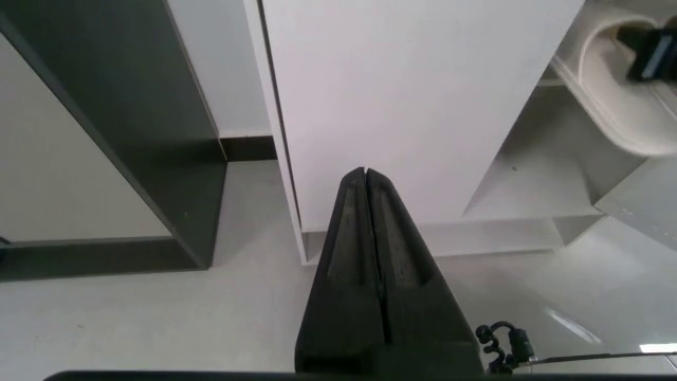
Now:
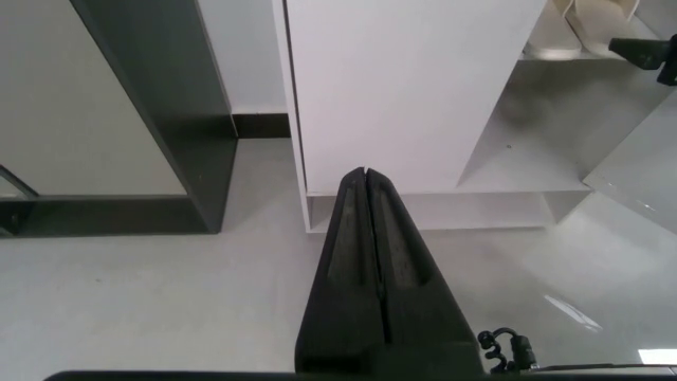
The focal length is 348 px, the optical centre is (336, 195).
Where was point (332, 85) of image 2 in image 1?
[327, 124]
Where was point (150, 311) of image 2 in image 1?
[137, 359]
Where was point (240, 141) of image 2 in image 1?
[230, 164]
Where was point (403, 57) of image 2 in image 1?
[406, 95]
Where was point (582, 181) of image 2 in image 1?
[594, 205]
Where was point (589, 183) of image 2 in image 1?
[601, 207]
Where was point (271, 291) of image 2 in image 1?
[267, 331]
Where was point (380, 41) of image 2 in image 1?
[380, 80]
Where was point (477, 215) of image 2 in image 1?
[482, 239]
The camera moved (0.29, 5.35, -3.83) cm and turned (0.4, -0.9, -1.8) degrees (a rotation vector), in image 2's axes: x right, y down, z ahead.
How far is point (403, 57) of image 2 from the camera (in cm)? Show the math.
In image 1: (406, 95)
Lens distortion: small
Corrected for the turn = (406, 95) rotated by (-0.4, 0.9, 1.8) degrees = (415, 100)
Disparity in y = 100 - 57 = 43 px
Pixels from centre = 100 - 195 = -95 px
Depth = (focal length × move down - pixels from centre × move ahead) / disparity = (348 × 5.35 - (-95) × (-3.83)) / 43 = (1861.8 - 363.85) / 43 = 1497.95 / 43 = 34.8 cm
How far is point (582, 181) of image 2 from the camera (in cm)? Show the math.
In image 1: (594, 205)
Lens distortion: small
Corrected for the turn = (594, 205) rotated by (-0.4, 0.9, 1.8) degrees = (602, 216)
Disparity in y = 216 - 181 = 35 px
Pixels from centre = 216 - 195 = 21 px
Depth = (focal length × move down - pixels from centre × move ahead) / disparity = (348 × 5.35 - 21 × (-3.83)) / 35 = (1861.8 - (-80.43)) / 35 = 1942.23 / 35 = 55.5 cm
